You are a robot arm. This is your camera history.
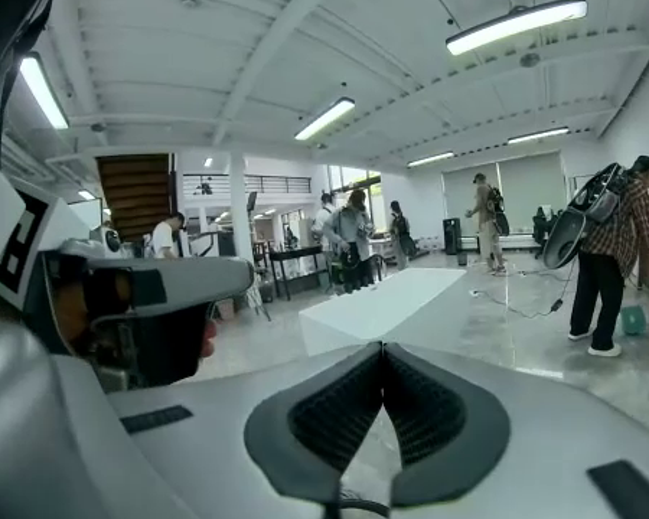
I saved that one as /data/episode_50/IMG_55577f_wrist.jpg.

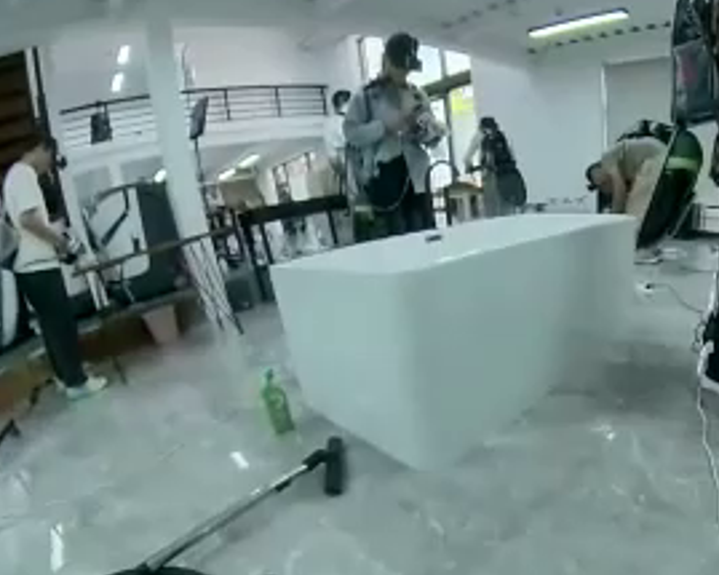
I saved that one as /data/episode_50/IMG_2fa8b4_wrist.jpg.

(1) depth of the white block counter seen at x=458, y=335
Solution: About 1.03 meters.
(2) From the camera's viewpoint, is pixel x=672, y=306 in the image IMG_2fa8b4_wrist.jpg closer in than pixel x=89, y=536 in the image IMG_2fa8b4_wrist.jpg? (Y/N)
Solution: N.
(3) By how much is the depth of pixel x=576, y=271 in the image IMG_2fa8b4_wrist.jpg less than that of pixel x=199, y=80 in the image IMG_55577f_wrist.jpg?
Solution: 0.59 meters.
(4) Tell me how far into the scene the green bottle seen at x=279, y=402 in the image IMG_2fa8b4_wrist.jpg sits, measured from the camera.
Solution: About 1.45 meters.
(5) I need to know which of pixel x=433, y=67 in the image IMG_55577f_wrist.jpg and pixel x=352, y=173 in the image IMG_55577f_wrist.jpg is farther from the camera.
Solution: Pixel x=352, y=173 in the image IMG_55577f_wrist.jpg.
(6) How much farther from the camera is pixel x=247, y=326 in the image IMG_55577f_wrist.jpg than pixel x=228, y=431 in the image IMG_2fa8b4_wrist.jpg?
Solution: 1.48 meters.
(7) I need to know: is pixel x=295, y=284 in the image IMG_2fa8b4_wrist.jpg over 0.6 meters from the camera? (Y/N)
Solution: Y.
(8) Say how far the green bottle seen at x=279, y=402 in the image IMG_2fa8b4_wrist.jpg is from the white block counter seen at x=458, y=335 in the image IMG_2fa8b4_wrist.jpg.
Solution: About 0.76 meters.
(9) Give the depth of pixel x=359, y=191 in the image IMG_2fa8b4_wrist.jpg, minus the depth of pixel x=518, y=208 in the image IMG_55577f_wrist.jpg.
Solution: -1.24 meters.
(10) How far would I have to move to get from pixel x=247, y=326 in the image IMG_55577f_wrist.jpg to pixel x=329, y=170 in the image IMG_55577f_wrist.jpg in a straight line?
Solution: About 3.88 meters.
